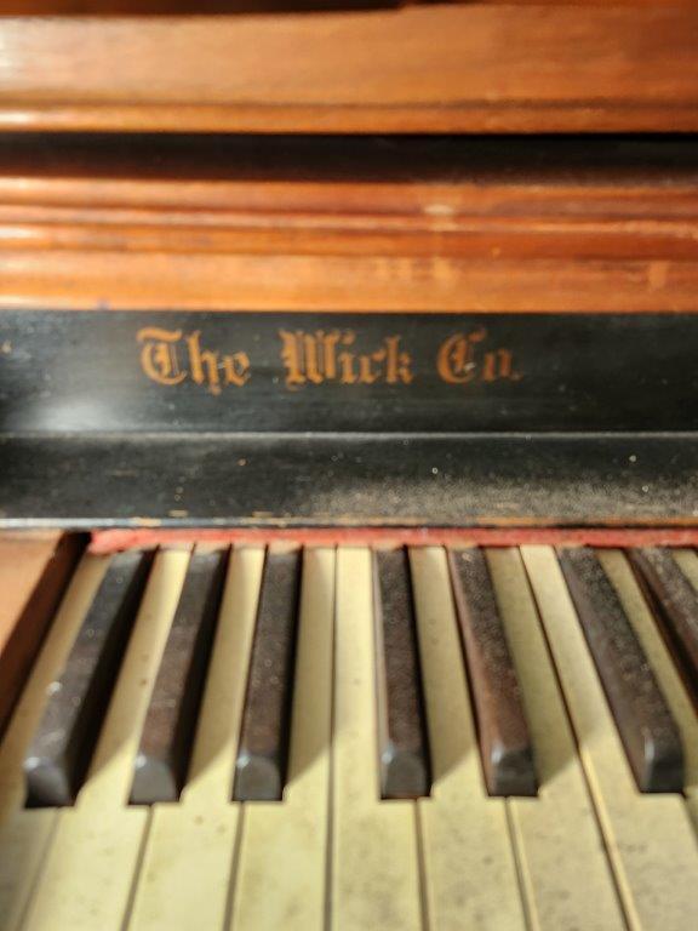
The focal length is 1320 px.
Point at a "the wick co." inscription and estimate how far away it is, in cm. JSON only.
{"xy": [322, 359], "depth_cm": 38.2}
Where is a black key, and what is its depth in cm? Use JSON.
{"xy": [85, 684], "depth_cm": 34.3}
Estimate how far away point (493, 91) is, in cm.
33.9
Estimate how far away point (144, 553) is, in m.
0.390
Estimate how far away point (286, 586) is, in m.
0.377
